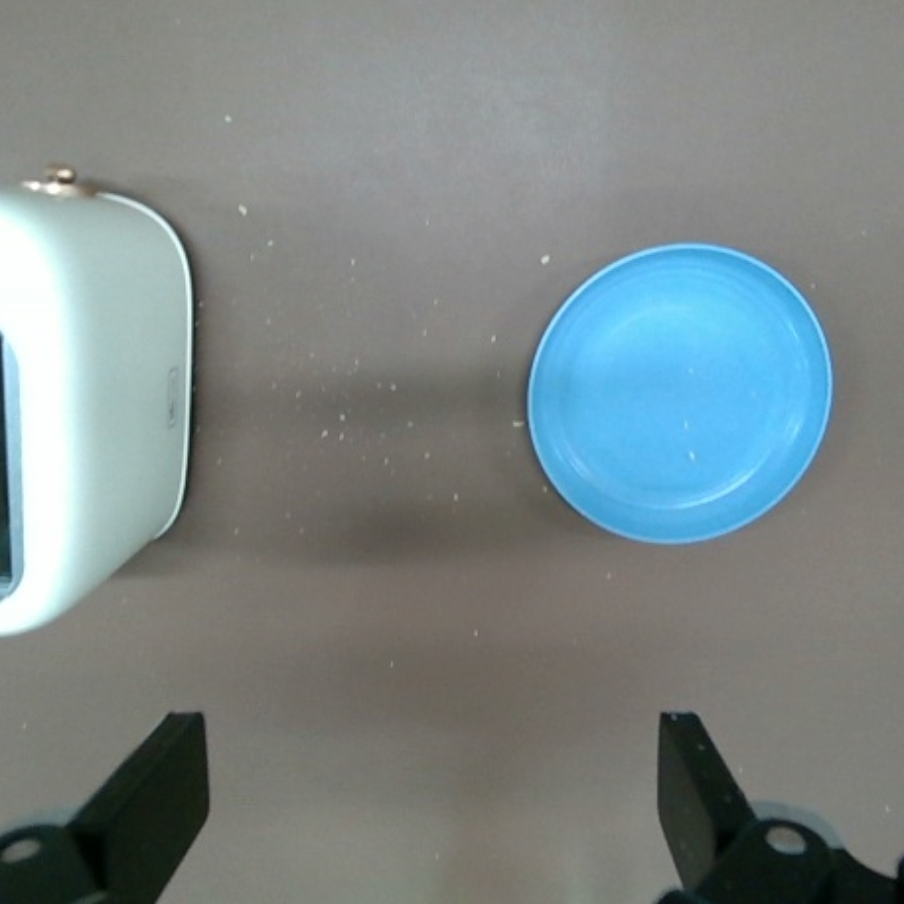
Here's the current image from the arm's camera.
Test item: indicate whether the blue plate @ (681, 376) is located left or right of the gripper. right
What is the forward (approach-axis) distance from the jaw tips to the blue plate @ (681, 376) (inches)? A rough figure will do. Roughly 14 inches.
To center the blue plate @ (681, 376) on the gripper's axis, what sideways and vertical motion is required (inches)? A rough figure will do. You'd move 6 inches to the right and 3 inches up.
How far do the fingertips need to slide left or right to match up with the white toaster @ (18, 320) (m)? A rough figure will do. That's 0.20 metres to the left.
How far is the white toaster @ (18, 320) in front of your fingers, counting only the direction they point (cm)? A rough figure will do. Approx. 19 centimetres.
